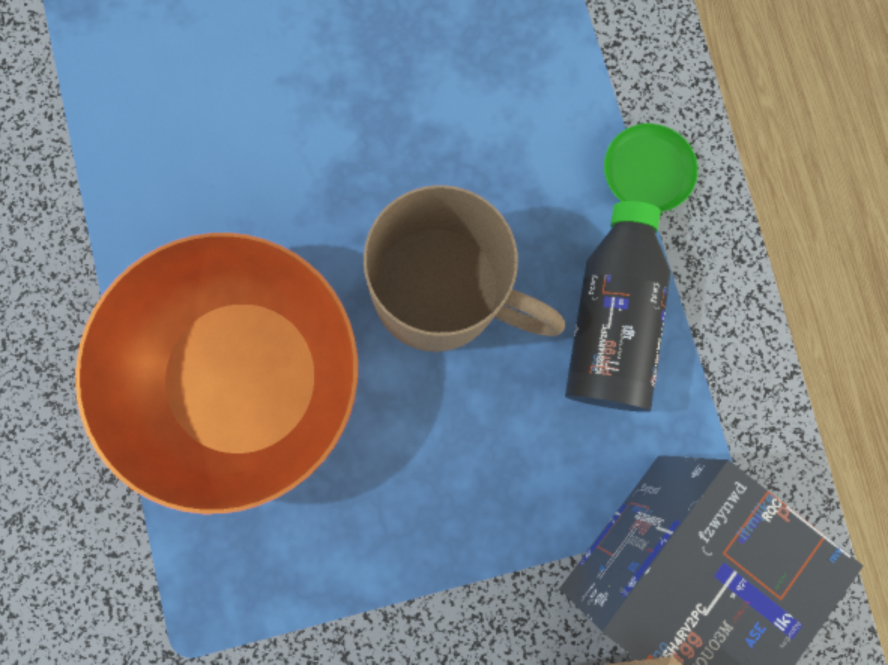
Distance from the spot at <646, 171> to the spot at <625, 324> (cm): 12.9 cm
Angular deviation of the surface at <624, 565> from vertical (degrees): 0 deg
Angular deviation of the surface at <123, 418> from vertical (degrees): 28 deg
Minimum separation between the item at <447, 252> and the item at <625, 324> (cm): 1.5 cm
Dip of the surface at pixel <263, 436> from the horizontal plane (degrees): 0 deg
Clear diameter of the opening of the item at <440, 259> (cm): 8.4 cm
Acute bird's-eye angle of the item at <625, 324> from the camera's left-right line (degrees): 79 deg
